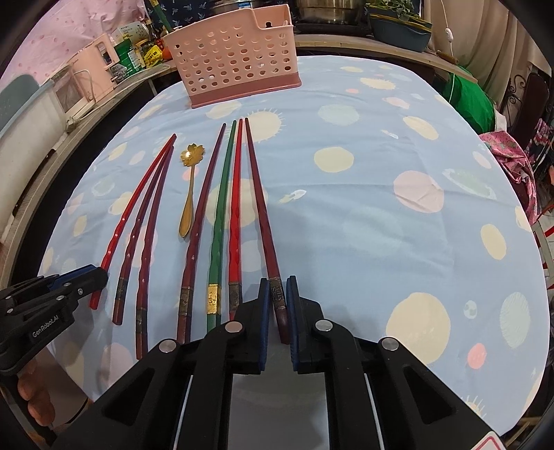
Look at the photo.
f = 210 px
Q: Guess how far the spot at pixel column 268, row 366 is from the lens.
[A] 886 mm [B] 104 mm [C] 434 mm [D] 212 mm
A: [B]
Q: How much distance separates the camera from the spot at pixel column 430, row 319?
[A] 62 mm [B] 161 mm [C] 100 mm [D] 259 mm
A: [C]
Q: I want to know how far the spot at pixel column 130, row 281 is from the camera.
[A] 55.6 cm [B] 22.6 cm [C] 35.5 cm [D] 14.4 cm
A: [D]
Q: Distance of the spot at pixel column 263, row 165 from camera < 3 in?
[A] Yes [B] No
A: [B]
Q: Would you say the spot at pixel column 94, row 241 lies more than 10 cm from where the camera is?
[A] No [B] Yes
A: [B]
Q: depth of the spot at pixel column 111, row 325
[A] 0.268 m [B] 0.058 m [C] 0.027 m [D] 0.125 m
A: [D]
